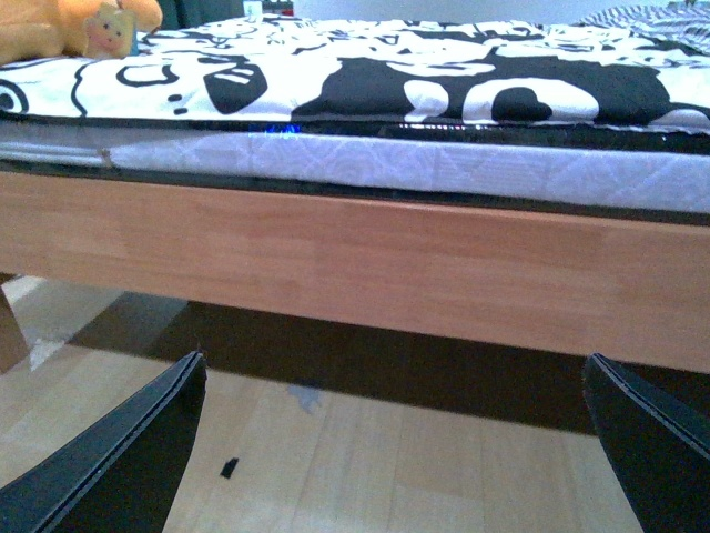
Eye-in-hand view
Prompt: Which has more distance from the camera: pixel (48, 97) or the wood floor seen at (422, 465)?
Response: The wood floor seen at (422, 465).

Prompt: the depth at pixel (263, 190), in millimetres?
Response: About 495 mm.

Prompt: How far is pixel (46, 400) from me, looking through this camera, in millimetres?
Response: About 775 mm.

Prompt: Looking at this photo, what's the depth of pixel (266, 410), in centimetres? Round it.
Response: About 76 cm.

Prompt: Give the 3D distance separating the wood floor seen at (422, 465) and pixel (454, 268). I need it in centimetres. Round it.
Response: About 35 cm.

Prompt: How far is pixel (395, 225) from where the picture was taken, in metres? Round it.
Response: About 0.47 m.

